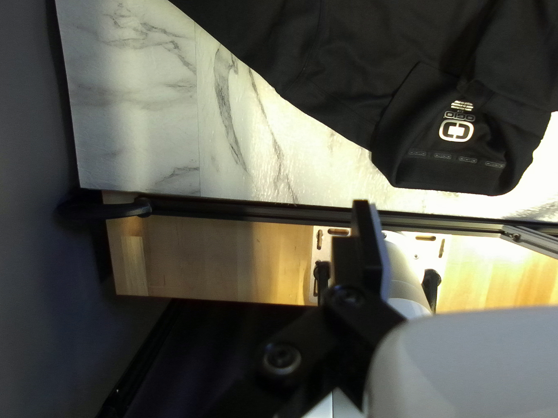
Query: What's farther from the viewpoint: pixel [150, 315] or pixel [400, 113]?
Result: Pixel [150, 315] is further away.
Query: What's the depth of pixel [490, 213] in this frame?
Result: Maybe 52.7 cm.
Query: Work out how far pixel [548, 165] is from the camera's viewpoint.
Result: 49.7 cm from the camera.
Query: Distance of pixel [471, 321] from camera < 5 cm?
Result: No.
Query: Tell me how far into the scene pixel [79, 102] sits, measured from the camera.
Result: About 53.6 cm.
Query: Is the separation between pixel [417, 100] and the camera under 20 cm?
Result: No.
Query: Measure how far pixel [150, 315] and pixel [471, 321] are from each other.
Result: About 86.6 cm, straight-line.
